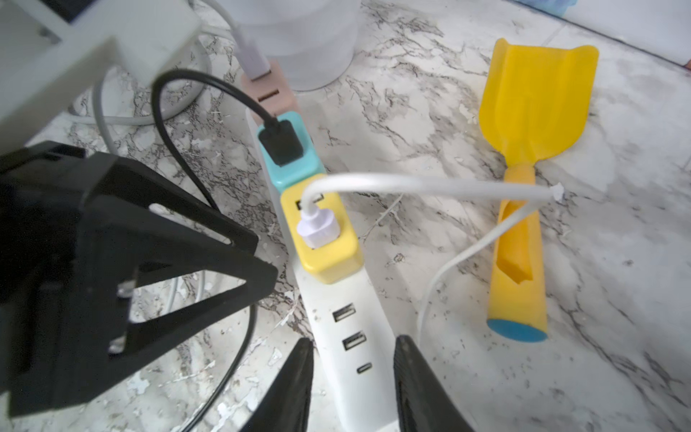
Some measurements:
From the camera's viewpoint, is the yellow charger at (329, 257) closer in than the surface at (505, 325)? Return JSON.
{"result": true}

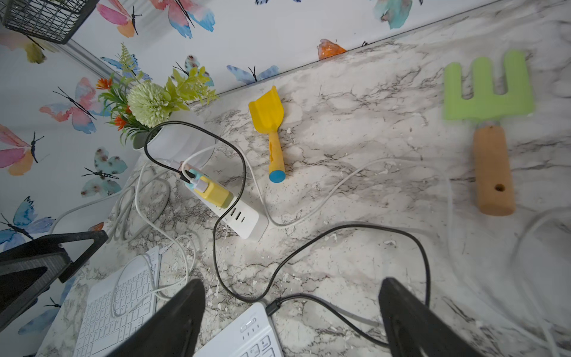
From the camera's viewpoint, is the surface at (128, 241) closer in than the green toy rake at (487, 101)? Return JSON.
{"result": false}

